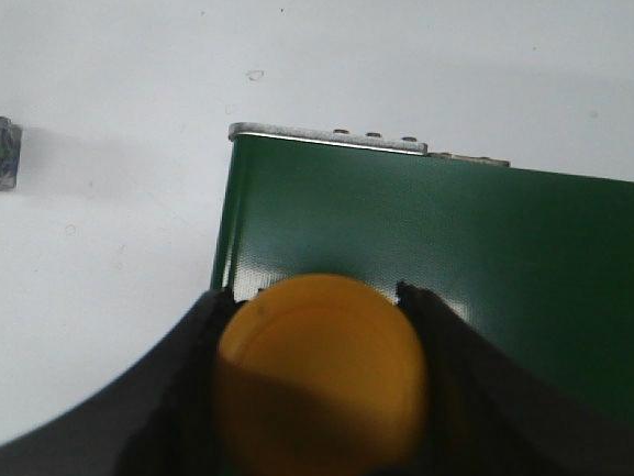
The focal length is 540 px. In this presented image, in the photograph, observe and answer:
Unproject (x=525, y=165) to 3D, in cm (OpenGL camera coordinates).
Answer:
(10.9, 3.8, -28.1)

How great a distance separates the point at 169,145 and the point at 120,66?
54mm

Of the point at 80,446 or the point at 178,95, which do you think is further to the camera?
the point at 178,95

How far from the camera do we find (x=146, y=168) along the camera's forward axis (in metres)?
0.285

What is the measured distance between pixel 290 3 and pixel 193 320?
239 millimetres

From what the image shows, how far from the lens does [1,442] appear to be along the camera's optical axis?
0.893 ft

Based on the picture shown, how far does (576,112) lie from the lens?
0.285 meters

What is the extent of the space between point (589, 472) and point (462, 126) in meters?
0.243

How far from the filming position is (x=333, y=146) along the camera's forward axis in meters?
0.214

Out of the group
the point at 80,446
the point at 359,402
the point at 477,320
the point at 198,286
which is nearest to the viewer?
the point at 80,446

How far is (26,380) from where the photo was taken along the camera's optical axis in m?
0.275

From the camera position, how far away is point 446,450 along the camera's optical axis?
0.319ft

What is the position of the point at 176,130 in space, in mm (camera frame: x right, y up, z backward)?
(-76, 58, -287)

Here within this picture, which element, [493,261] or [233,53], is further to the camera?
[233,53]

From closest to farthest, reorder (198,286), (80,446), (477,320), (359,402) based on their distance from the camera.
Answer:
(80,446)
(359,402)
(477,320)
(198,286)

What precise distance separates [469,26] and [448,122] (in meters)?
0.056

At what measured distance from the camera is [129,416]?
0.073 m

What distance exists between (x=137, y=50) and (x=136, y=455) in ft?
0.893

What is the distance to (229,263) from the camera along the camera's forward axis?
0.698ft

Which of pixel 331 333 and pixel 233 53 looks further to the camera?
pixel 233 53

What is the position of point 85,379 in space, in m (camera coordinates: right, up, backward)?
(-0.115, -0.070, -0.275)

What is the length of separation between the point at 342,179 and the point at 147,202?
0.122m

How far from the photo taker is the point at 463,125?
28.5 centimetres
